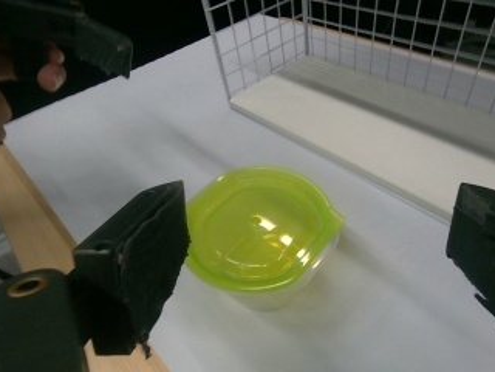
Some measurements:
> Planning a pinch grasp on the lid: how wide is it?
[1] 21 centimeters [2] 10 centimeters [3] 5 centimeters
2
